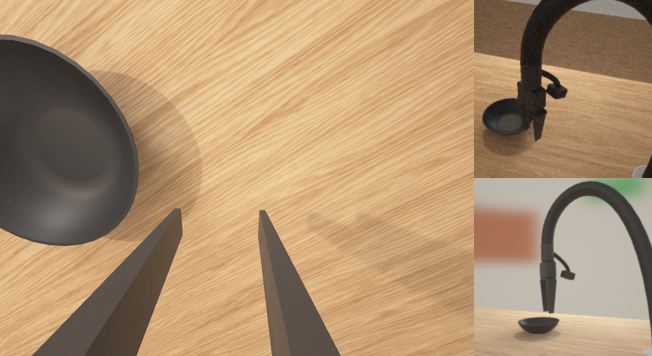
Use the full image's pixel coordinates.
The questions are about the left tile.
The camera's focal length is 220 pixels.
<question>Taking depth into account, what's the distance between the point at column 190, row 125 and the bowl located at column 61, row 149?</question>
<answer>13.0 centimeters</answer>
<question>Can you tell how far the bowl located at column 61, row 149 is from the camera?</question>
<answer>21.1 centimeters</answer>
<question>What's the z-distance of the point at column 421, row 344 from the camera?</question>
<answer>28.4 centimeters</answer>
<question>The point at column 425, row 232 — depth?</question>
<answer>23.2 centimeters</answer>
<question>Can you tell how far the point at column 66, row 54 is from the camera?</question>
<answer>18.8 centimeters</answer>
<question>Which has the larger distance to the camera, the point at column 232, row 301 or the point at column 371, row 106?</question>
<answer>the point at column 232, row 301</answer>
